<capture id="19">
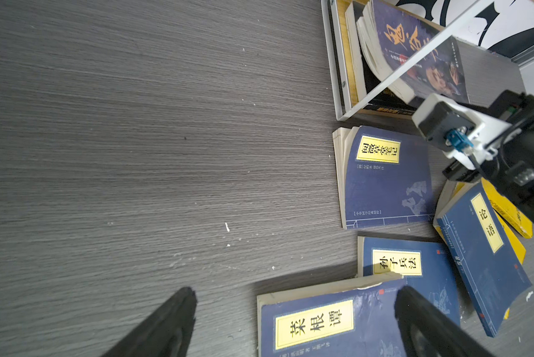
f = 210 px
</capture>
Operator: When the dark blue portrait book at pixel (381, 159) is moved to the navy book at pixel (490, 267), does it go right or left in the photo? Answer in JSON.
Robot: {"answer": "right"}
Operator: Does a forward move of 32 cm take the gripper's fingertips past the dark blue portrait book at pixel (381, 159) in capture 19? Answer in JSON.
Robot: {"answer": true}
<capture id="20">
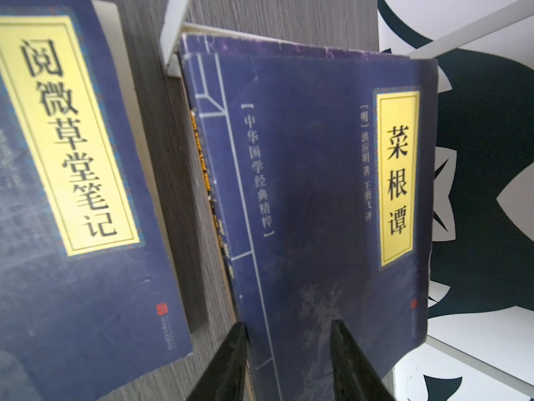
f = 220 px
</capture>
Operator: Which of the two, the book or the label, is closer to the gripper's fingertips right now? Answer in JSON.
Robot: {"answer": "book"}
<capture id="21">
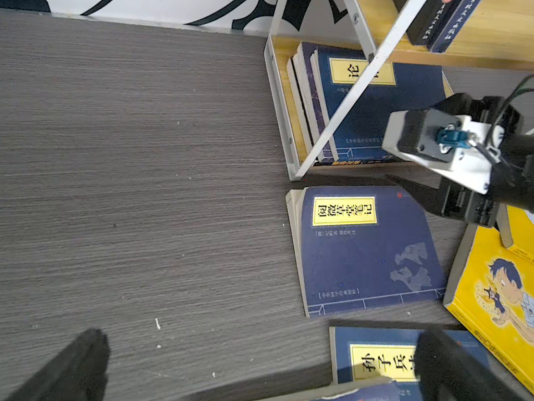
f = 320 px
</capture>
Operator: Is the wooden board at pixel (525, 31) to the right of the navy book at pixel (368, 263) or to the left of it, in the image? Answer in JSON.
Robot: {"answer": "right"}
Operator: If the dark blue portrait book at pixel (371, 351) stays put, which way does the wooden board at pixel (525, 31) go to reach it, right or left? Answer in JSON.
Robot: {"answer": "left"}
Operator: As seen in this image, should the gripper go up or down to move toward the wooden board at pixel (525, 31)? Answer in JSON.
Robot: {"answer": "up"}
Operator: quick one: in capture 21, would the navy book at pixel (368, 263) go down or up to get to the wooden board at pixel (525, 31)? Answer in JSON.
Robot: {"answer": "up"}
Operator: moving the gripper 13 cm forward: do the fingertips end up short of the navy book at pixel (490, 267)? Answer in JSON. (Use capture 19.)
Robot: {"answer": true}
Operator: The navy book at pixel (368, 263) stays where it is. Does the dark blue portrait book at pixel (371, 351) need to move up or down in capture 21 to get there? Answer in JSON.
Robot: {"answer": "up"}
